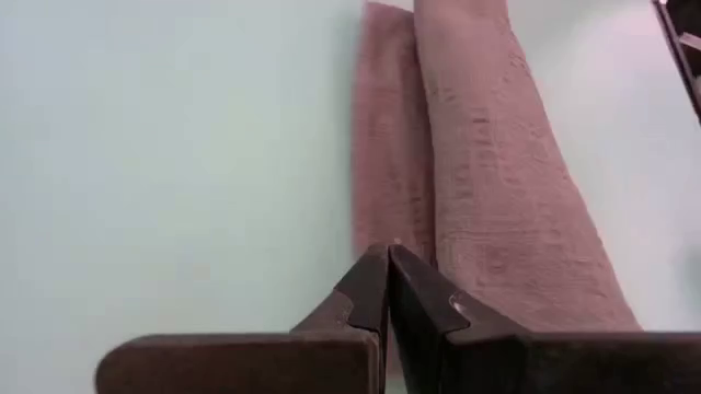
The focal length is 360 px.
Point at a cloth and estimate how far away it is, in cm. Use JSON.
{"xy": [466, 193], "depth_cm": 15.0}
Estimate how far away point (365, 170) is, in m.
0.180
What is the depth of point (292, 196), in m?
0.176
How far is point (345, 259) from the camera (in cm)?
16.8
